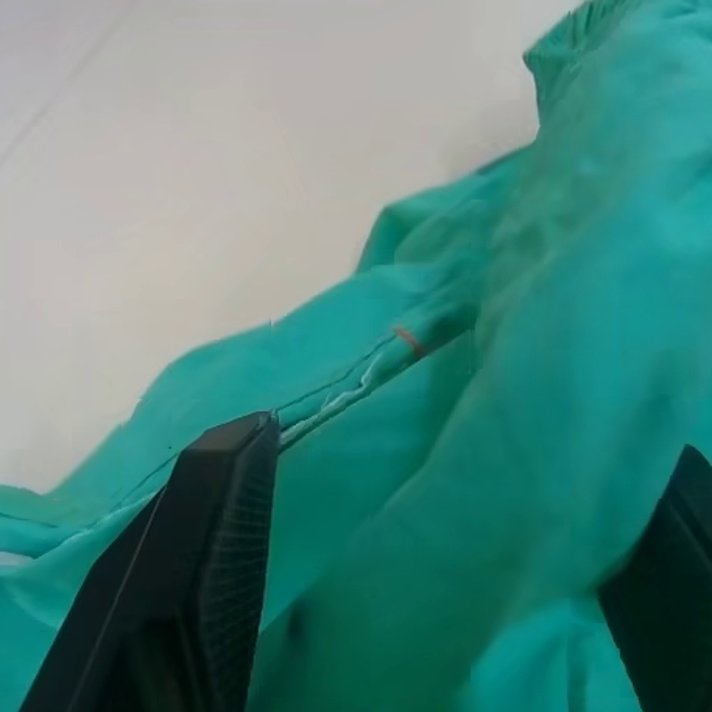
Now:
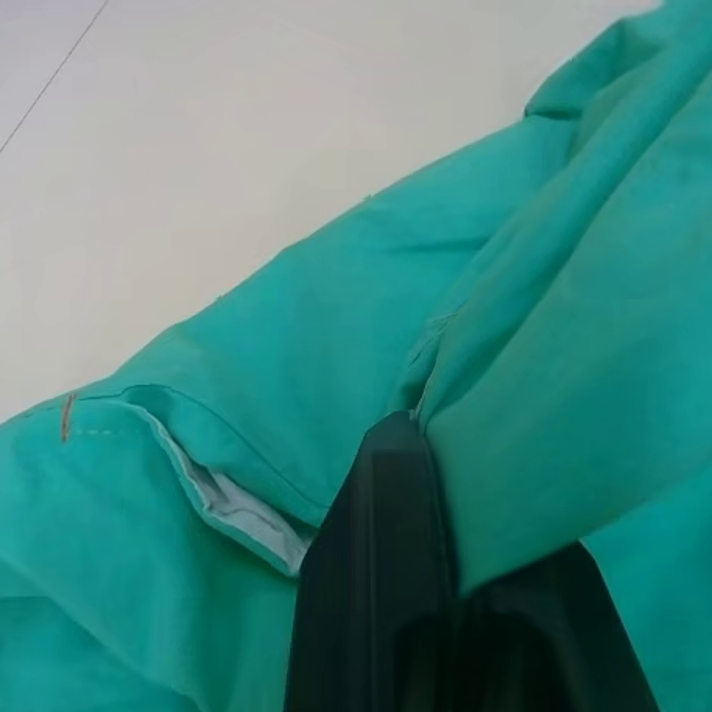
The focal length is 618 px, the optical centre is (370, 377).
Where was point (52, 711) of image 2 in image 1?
out of view
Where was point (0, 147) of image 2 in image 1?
out of view
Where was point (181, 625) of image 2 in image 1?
out of view
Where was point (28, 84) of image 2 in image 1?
out of view
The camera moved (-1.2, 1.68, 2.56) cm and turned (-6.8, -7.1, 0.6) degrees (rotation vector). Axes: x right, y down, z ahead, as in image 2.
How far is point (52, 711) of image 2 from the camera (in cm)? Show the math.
Same point in image 1: out of view, so can't triangulate
Depth ~ 10.6 cm
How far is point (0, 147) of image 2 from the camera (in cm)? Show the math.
Same point in image 1: out of view, so can't triangulate
Depth ~ 24.6 cm
